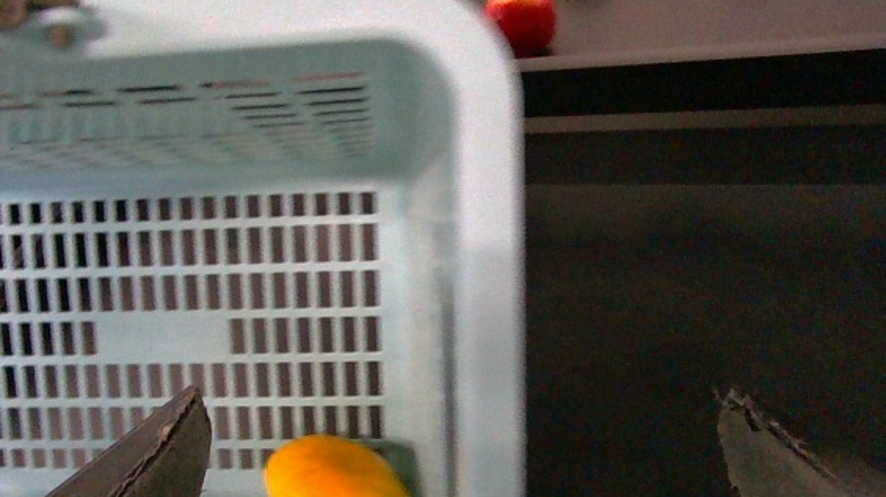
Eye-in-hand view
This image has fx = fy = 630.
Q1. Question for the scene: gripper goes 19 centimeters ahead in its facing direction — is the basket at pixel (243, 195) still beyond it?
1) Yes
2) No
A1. 1

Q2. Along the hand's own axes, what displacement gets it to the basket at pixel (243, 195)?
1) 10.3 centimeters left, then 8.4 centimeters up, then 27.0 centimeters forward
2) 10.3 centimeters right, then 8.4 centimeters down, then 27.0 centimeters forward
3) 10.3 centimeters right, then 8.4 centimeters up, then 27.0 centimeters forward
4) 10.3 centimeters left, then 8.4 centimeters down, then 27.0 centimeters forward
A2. 4

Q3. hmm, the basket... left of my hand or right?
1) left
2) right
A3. 1

